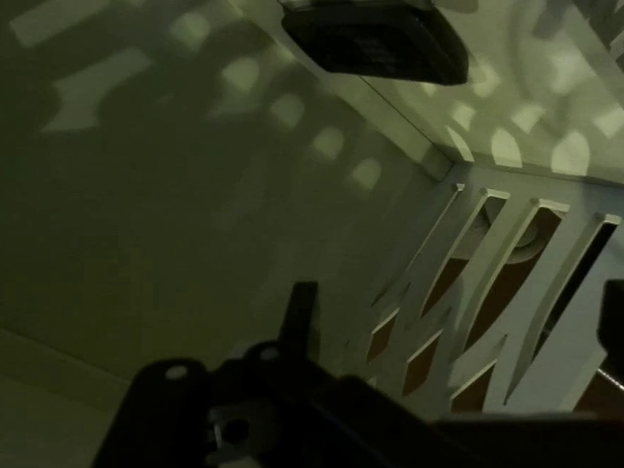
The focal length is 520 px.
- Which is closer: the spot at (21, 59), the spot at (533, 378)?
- the spot at (533, 378)
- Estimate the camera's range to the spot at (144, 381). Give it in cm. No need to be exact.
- 11 centimeters
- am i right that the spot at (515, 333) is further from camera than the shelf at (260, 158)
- nope
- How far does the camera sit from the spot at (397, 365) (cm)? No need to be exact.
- 37 centimeters
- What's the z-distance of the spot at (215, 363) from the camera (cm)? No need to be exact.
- 43 centimeters
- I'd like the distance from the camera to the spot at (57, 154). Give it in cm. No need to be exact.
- 37 centimeters
